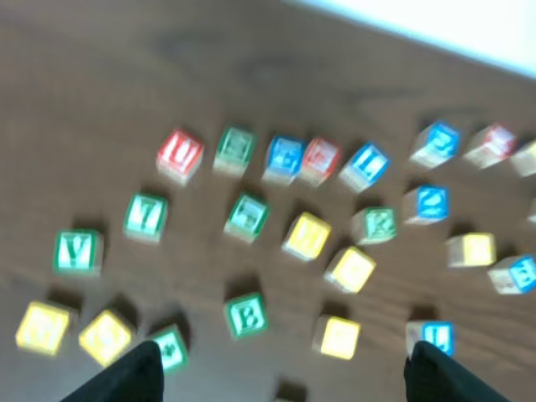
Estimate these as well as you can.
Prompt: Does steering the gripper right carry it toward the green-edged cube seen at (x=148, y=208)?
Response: Nope.

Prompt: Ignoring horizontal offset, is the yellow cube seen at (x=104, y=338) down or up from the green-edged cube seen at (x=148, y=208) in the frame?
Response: Down.

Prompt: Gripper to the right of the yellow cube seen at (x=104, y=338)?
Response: Yep.

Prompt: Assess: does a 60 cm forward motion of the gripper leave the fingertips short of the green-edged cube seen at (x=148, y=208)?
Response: Nope.

